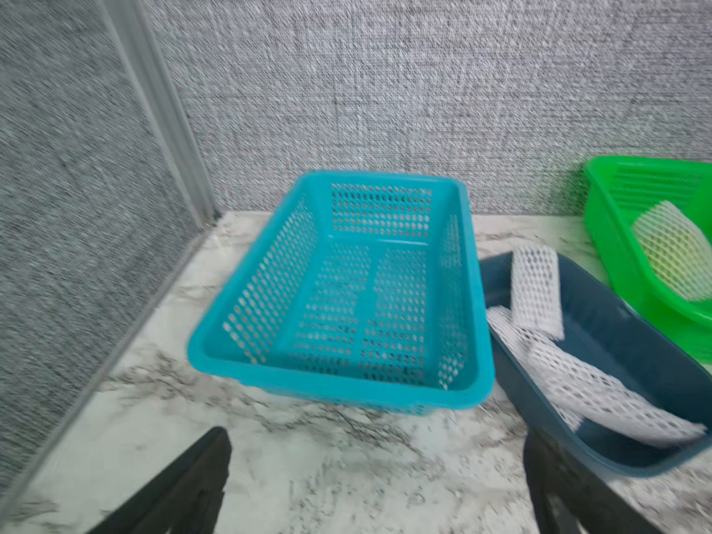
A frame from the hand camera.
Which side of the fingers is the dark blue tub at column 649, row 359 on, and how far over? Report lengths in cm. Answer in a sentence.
Relative to the jaws, the side-to-side position of the dark blue tub at column 649, row 359 is 28.4 centimeters right.

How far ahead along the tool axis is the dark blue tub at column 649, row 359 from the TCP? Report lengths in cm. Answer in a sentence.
The gripper's remaining advance to be level with the dark blue tub at column 649, row 359 is 17.0 centimeters.

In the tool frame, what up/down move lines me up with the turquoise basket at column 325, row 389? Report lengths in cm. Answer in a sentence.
The TCP, moving up or down in the tool frame to center on the turquoise basket at column 325, row 389, needs to go 8.8 centimeters down.

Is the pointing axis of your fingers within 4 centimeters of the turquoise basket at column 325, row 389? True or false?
False

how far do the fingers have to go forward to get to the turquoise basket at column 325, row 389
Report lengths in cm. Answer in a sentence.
Only counting the approach direction, the turquoise basket at column 325, row 389 is forward of the fingertip plane by 10.2 centimeters.

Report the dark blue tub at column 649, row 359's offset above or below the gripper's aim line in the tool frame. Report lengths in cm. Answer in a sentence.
The up/down move of the end effector in its own frame that lines it up with the dark blue tub at column 649, row 359 is 12.3 centimeters down.

